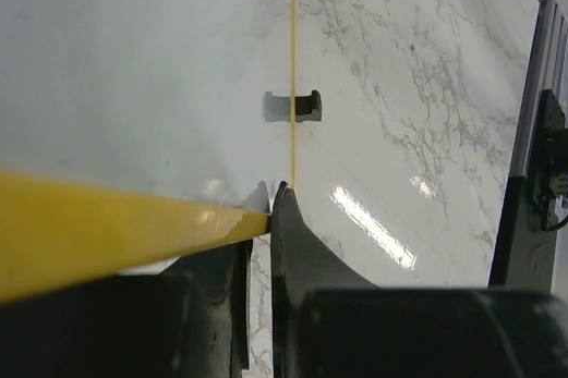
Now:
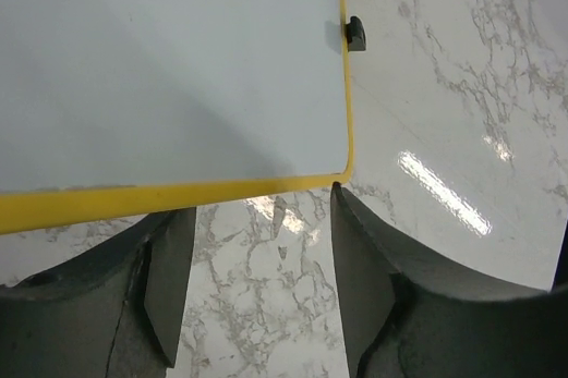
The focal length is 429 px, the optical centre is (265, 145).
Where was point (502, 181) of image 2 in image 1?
[437, 229]
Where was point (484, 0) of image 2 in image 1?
[423, 62]
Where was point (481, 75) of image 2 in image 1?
[420, 131]
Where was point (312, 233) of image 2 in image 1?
hidden
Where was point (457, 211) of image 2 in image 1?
[400, 259]
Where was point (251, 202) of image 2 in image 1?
hidden
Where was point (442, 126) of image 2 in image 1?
[387, 178]
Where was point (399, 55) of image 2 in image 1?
[351, 111]
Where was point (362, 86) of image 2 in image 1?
[318, 140]
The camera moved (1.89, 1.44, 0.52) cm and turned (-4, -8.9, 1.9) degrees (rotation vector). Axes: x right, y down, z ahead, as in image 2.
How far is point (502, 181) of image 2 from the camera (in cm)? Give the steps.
Match in image 1: (437, 229)
Lens distortion: small
With the camera's turn undone = (437, 229) rotated by (4, 8.9, -1.9) degrees = (520, 196)
Disparity in x = 520 - 502 = 18 px
Pixels from centre = 520 - 265 = 255 px
Depth = (focal length * move right - pixels from centre * move ahead) / disparity = (429 * 1.89 - 255 * 0.52) / 18 = (810.81 - 132.6) / 18 = 678.21 / 18 = 37.7 cm
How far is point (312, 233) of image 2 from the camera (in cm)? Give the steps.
Match in image 1: hidden, so can't triangulate
Depth by eye ≈ 27.2 cm
